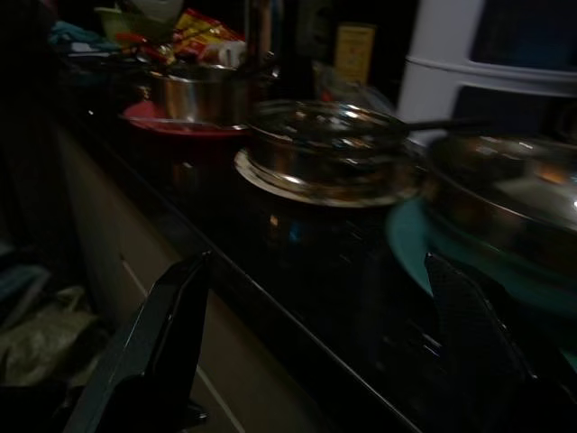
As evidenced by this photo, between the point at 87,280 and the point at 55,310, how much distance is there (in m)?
0.116

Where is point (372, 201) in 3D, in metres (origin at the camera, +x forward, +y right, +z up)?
(0.325, 0.077, 0.008)

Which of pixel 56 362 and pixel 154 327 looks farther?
pixel 56 362

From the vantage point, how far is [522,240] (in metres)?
0.170

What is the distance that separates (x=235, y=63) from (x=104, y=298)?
2.152ft

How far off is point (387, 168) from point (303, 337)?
0.661 ft

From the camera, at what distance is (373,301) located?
0.711 ft

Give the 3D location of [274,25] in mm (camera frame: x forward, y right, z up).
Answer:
(658, -20, 331)

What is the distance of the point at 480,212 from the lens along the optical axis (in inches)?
7.16

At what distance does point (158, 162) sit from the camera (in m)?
0.405

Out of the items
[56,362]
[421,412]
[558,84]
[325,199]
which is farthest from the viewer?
[56,362]

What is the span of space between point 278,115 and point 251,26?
356 mm

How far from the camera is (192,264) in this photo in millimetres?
97

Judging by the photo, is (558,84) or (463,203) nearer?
(463,203)

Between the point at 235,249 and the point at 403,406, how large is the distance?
0.477 feet

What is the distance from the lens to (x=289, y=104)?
1.460ft

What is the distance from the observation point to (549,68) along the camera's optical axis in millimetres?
412

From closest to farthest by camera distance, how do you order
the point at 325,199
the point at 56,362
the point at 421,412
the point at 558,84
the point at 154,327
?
the point at 154,327 < the point at 421,412 < the point at 325,199 < the point at 558,84 < the point at 56,362

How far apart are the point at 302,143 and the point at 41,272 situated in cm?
89.1

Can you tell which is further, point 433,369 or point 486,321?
point 433,369

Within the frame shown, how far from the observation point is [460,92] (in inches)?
17.41

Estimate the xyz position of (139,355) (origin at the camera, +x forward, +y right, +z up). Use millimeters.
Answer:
(68, -27, -27)

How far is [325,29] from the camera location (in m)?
0.685
